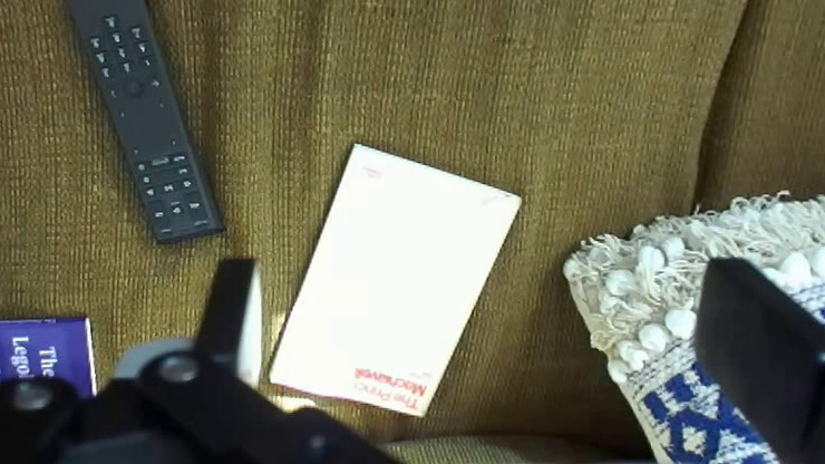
For the white booklet at x=397, y=281, the width is 12.6 cm.
The camera is separated from the white booklet at x=397, y=281 by 58.6 cm.
